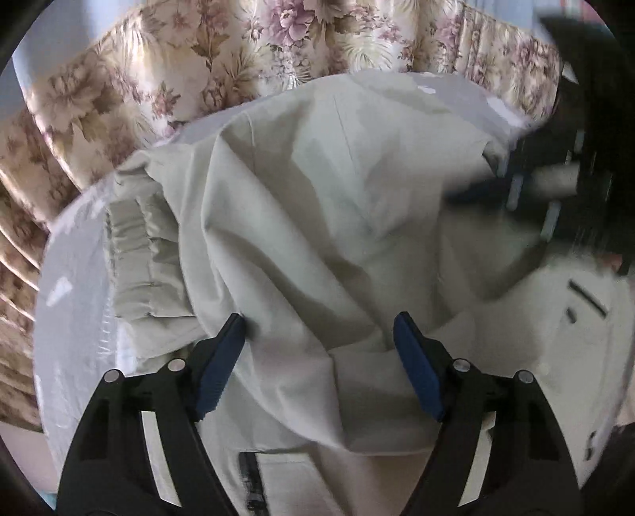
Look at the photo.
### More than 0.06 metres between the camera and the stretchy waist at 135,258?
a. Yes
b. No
a.

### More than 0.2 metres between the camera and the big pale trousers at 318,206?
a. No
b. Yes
a.

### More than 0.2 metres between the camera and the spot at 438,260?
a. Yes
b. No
b.

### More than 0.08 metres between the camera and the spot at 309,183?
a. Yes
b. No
a.

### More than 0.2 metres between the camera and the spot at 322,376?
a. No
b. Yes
a.

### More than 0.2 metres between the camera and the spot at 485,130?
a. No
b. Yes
b.

